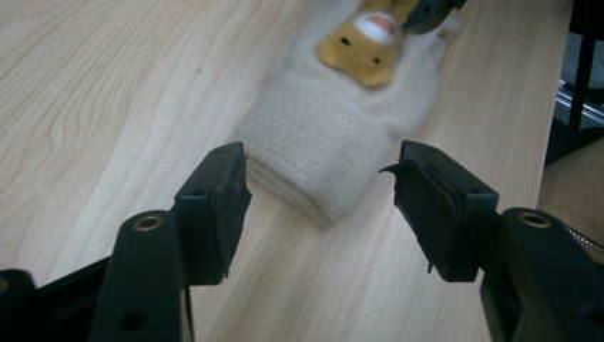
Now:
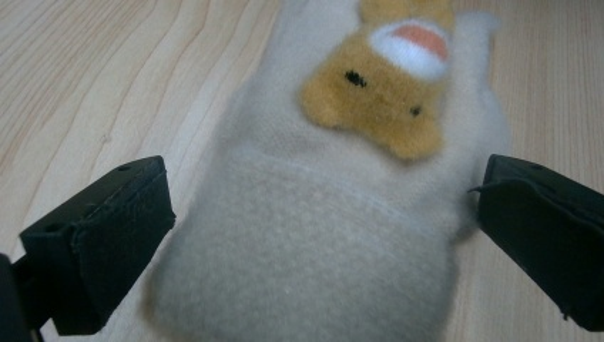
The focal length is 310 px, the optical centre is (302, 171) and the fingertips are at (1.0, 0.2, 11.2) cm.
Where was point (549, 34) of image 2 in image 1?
[500, 34]
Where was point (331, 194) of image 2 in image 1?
[328, 97]
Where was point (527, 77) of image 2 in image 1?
[476, 61]
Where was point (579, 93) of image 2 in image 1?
[510, 76]
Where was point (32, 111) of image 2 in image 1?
[155, 51]
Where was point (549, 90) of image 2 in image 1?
[489, 72]
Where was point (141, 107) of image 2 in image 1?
[220, 54]
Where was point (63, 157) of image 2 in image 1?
[175, 78]
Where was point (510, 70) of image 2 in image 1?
[465, 55]
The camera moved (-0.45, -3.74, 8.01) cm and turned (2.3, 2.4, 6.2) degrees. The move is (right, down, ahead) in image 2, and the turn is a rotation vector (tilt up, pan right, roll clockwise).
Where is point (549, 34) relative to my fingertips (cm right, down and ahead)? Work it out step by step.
In image 1: (500, 34)
Lens distortion: small
With the camera's turn undone = (500, 34) rotated by (-2.3, -2.4, -6.2) degrees = (464, 33)
Shift in x = 464 - 549 = -85 px
Pixels from centre = 464 - 302 = 162 px
Depth = (focal length * move right - pixels from centre * move ahead) / shift = (310 * (-0.45) - 162 * 8.01) / (-85) = (-139.5 - 1297.62) / (-85) = -1437.12 / (-85) = 16.9 cm
Right of the camera = (x - centre x) * depth / focal length = (549 - 302) * 16.9 / 310 = 13.5 cm
Down from the camera = (y - centre y) * depth / focal length = (34 - 171) * 16.9 / 310 = -7.5 cm
From the fingertips = (right, down, depth) - fingertips = (13.5, -7.5, 16.9) - (1.0, 0.2, 11.2) = (12.5, -7.7, 5.7) cm
Would the fingertips close on that exact spot? no
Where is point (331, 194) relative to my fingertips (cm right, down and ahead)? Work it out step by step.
In image 1: (328, 97)
Lens distortion: small
With the camera's turn undone = (328, 97) rotated by (-2.3, -2.4, -6.2) degrees = (307, 109)
Shift in y = 109 - 194 = -85 px
Pixels from centre = 109 - 171 = -62 px
Depth = (focal length * move down - pixels from centre * move ahead) / shift = (310 * (-3.74) - (-62) * 8.01) / (-85) = (-1159.4 - (-496.62)) / (-85) = -662.78 / (-85) = 7.8 cm
Right of the camera = (x - centre x) * depth / focal length = (331 - 302) * 7.8 / 310 = 0.7 cm
Down from the camera = (y - centre y) * depth / focal length = (194 - 171) * 7.8 / 310 = 0.6 cm
From the fingertips = (right, down, depth) - fingertips = (0.7, 0.6, 7.8) - (1.0, 0.2, 11.2) = (-0.3, 0.4, -3.4) cm
Would the fingertips close on that exact spot? maybe
